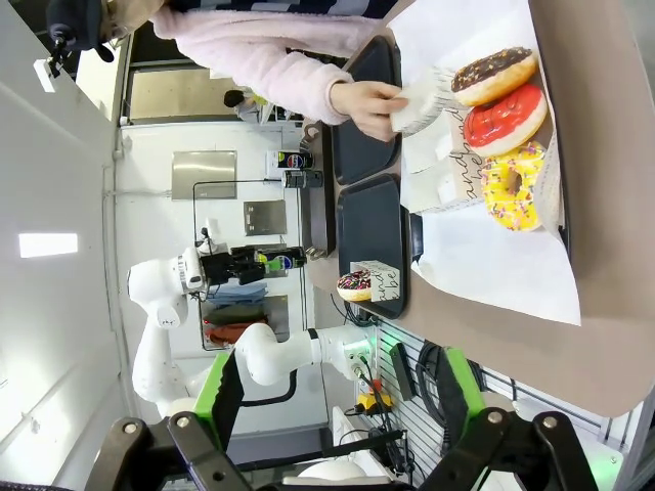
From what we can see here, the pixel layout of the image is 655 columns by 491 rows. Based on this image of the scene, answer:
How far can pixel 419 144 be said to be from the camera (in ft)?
1.546

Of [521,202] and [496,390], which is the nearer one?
[521,202]

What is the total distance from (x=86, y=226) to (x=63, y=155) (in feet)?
2.481

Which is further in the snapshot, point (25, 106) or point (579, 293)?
point (25, 106)

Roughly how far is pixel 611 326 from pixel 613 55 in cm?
24.1

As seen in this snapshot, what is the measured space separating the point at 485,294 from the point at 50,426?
295.4cm

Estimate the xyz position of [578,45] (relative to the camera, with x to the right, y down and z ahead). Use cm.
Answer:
(23.7, -19.6, 25.2)

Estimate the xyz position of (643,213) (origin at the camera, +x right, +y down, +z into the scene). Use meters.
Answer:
(0.257, -0.032, 0.222)

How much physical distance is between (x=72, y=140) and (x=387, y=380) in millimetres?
3437

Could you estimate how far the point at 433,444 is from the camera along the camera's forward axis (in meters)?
0.818

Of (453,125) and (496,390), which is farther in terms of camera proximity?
(496,390)

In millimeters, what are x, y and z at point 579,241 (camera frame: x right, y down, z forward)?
(236, -10, 293)

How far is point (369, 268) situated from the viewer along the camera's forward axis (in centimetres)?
68.0

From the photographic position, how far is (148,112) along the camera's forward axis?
13.043 feet

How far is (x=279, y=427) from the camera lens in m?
4.547

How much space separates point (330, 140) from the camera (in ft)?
3.233

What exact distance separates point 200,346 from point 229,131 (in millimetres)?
2594

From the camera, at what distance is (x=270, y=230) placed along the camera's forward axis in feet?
14.201

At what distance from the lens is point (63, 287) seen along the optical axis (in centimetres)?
257.8

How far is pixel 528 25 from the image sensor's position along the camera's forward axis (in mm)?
294

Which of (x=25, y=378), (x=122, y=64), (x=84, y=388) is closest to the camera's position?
(x=25, y=378)

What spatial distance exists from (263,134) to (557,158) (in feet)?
14.309

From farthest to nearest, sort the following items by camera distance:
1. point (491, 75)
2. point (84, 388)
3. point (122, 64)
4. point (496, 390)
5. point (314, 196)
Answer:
point (122, 64)
point (84, 388)
point (314, 196)
point (496, 390)
point (491, 75)
